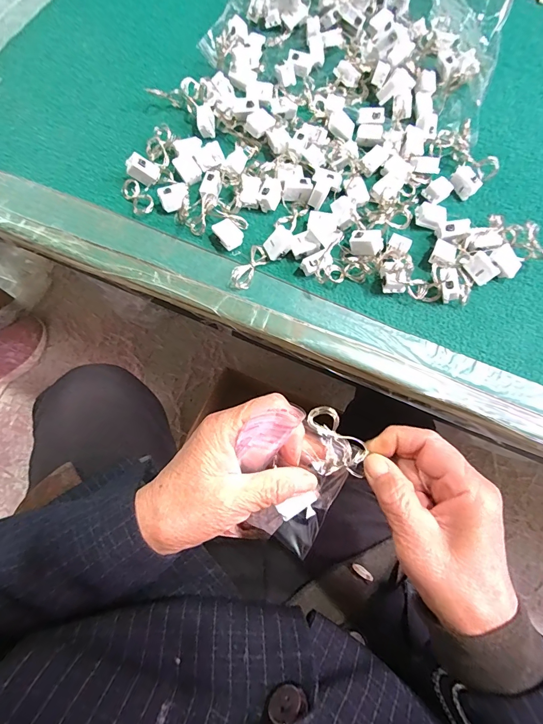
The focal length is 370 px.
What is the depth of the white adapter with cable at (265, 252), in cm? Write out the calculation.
Endpoints: (230, 286), (291, 230)
Physical size: about 7.6 cm
Apparent size = sqrt((291 - 230)^2 + (286 - 230)^2) = 83 px
Depth = focal length * physical size / apparent size = 370 * 7.6 / 83 = 33.9 cm
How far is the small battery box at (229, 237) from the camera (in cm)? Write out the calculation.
Endpoints: (219, 221), (237, 248)
Physical size: about 3.1 cm
Apparent size = sqrt((237 - 219)^2 + (248 - 221)^2) = 32 px
Depth = focal length * physical size / apparent size = 370 * 3.1 / 32 = 35.8 cm
